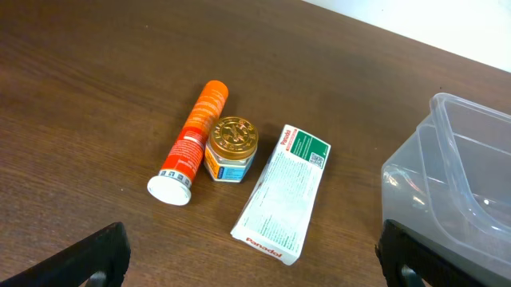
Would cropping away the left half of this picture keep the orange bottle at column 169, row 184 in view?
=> No.
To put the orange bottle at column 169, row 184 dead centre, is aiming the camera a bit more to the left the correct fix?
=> Yes.
